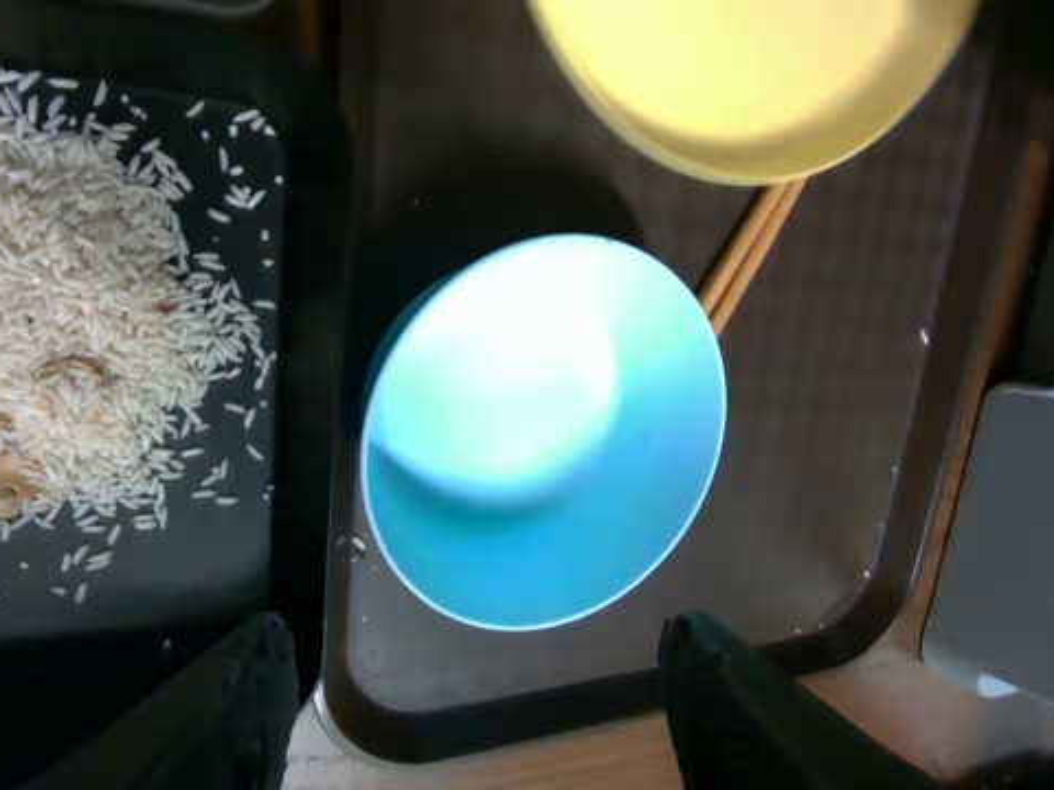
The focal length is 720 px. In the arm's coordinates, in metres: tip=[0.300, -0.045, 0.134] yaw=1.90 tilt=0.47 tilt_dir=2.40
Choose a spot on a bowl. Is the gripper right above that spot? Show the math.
Bowl: at (545, 429)
Spot straight below the gripper: (288, 410)
Offset right in the picture ≈ 0.090 m
Offset up in the picture ≈ -0.016 m
Picture right, in the arm's axes = (cos(yaw), sin(yaw)) = (cos(1.90), sin(1.90)) = (-0.323, 0.946)
Picture up, in the arm's axes = (-sin(yaw), cos(yaw)) = (-0.946, -0.323)
Move = offset right · picture right + offset up · picture up = 0.090 · (-0.323, 0.946) + (-0.016) · (-0.946, -0.323) = (-0.014, 0.090) m
Goal = tip + move = (0.300, -0.045) + (-0.014, 0.090) = (0.286, 0.045) m
Distance to move = √((-0.014)² + 0.090²) = 0.091 m
Lined up (within 0.02 m)? 0.091 ≥ 0.02, so no
